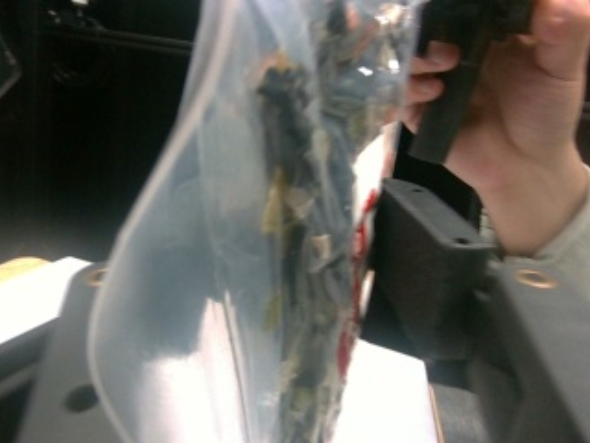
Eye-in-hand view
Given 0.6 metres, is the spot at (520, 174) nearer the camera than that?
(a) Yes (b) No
a
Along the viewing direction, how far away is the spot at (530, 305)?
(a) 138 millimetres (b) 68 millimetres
b
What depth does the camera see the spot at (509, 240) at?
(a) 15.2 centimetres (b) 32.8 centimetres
b
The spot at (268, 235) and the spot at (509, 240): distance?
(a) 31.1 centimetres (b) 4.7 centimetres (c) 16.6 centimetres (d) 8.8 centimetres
a
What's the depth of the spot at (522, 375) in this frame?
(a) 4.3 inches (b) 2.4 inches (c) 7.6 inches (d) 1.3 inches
b
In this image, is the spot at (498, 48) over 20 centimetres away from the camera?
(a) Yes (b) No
a
